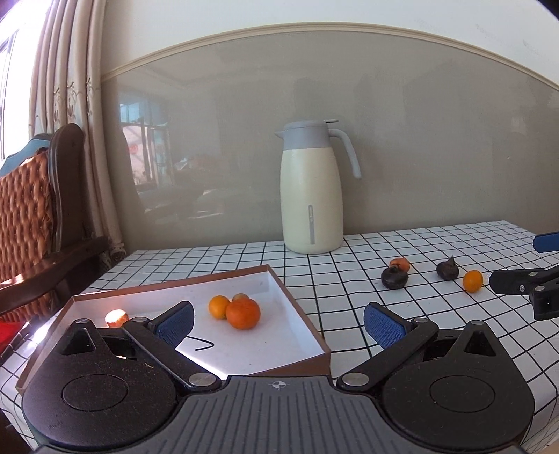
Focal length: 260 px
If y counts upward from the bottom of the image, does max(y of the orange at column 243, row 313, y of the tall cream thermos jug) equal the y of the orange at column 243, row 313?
no
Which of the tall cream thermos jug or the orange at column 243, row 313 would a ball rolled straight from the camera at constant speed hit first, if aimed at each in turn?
the orange
